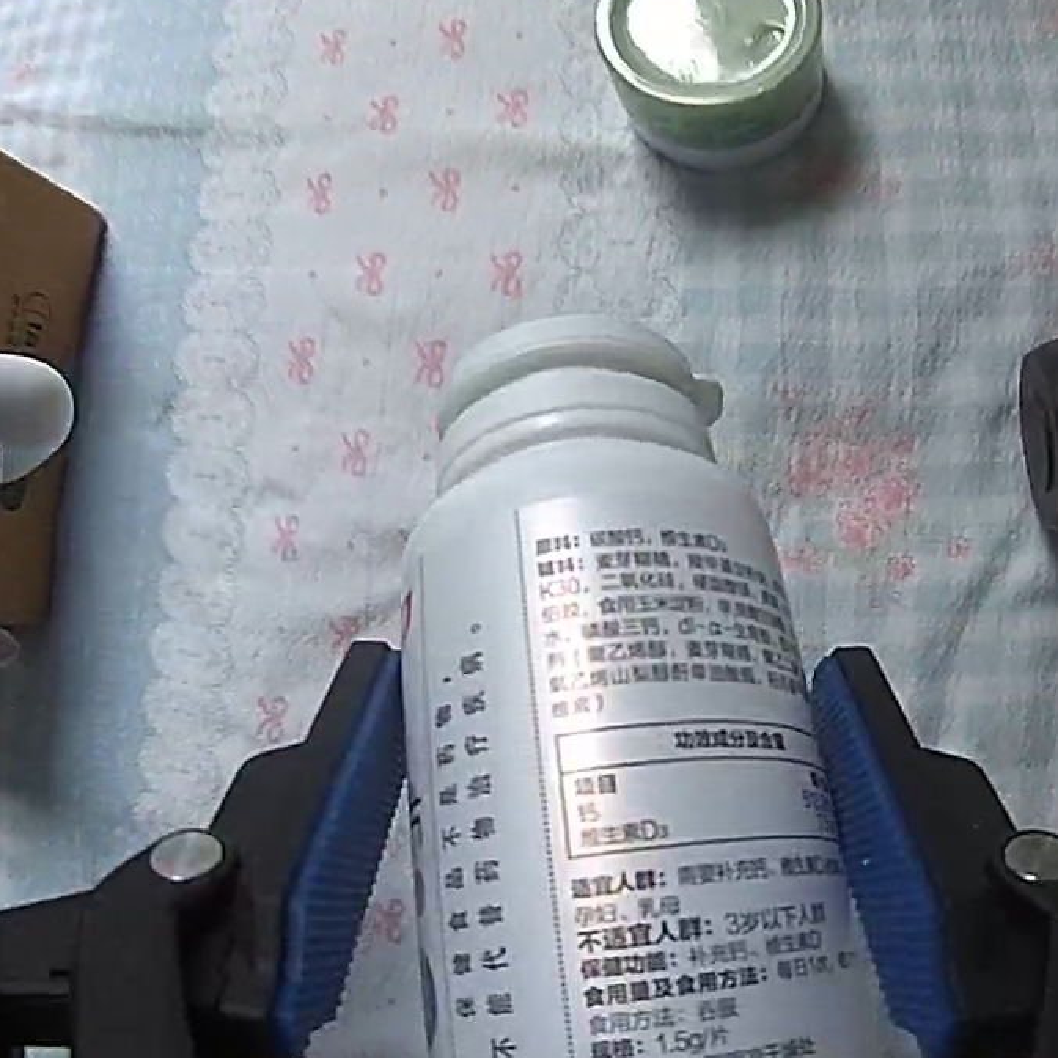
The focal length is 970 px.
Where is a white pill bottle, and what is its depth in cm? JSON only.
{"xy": [642, 958], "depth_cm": 8.1}
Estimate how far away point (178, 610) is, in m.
0.30
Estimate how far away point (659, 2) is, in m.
0.27
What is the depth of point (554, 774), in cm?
8.9
